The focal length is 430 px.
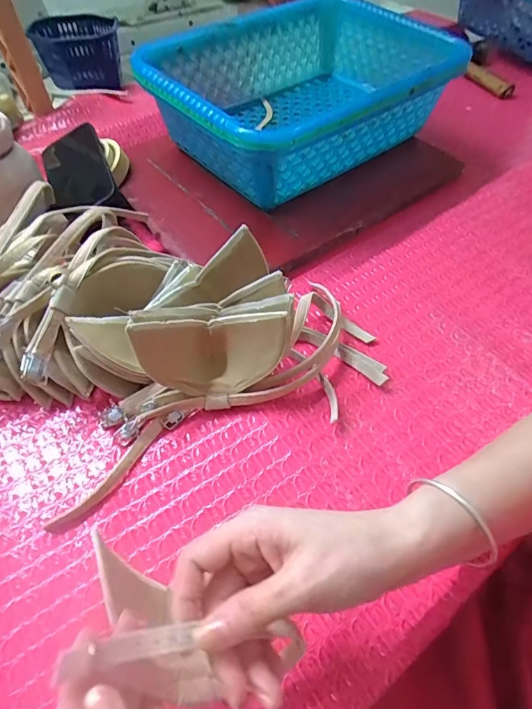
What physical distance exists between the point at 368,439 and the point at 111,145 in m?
0.478

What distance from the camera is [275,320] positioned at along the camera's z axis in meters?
0.325

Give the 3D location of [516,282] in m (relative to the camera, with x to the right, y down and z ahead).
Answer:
(0.269, -0.077, 0.464)

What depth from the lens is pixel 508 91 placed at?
2.307ft

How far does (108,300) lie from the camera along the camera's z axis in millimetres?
375

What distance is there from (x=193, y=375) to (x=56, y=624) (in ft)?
0.626

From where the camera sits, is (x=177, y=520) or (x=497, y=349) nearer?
(x=177, y=520)

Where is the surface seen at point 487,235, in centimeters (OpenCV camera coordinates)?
(26.2, -14.1, 51.2)

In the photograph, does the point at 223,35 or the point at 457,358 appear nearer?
the point at 457,358

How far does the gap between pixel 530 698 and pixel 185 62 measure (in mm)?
739

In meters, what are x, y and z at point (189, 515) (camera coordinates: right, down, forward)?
(-0.057, 0.119, 0.323)

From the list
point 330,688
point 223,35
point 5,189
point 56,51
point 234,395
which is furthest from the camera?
point 56,51

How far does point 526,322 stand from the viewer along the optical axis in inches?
16.94

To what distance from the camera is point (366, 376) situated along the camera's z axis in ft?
1.275

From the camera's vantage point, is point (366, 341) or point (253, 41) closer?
point (366, 341)

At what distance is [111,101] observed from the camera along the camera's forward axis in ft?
2.154

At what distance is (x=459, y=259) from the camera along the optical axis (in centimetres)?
48.9

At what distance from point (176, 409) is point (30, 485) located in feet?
0.408

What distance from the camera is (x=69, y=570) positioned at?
300 mm

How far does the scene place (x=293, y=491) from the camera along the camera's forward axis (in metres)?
0.331

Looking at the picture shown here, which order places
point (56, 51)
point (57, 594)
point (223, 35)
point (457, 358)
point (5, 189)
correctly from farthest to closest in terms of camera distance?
point (56, 51) > point (223, 35) > point (5, 189) > point (457, 358) > point (57, 594)

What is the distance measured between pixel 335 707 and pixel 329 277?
367mm
